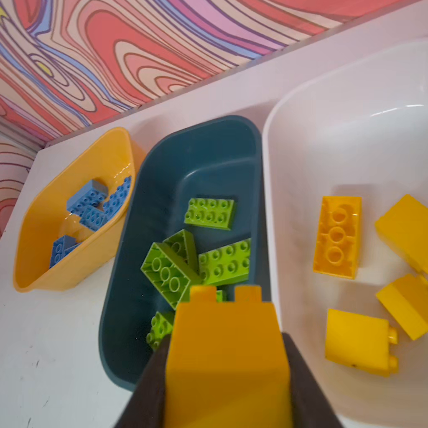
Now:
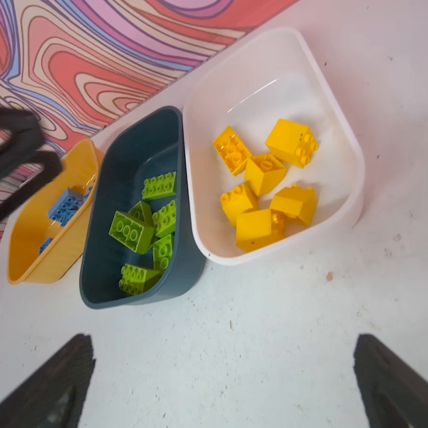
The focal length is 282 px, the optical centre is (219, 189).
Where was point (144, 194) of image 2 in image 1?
[188, 219]
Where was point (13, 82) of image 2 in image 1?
[41, 38]
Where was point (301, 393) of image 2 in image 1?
out of view
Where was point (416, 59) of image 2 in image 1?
out of view
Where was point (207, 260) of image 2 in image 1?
hidden
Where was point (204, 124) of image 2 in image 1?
[285, 150]
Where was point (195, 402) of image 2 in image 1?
out of view
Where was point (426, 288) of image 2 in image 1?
out of view
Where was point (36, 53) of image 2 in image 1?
[73, 8]
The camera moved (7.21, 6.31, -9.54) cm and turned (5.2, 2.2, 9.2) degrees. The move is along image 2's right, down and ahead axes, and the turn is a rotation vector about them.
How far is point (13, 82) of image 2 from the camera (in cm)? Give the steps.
In image 1: (41, 38)
Lens distortion: small, but non-square pixels can throw off triangulation
Estimated depth ≈ 58.4 cm
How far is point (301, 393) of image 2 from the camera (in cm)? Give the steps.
In image 1: out of view, so can't triangulate
Estimated depth ≈ 23.1 cm
